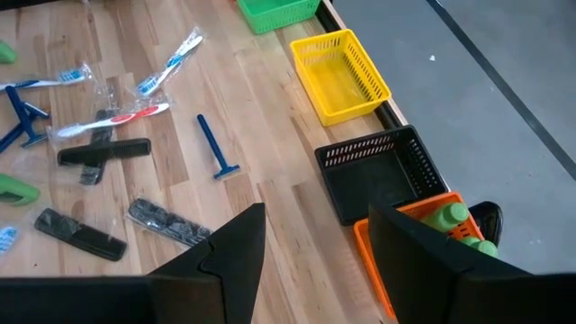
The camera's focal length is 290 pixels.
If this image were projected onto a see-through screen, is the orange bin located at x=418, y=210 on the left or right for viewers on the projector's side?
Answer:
right
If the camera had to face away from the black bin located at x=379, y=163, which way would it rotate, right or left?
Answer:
left
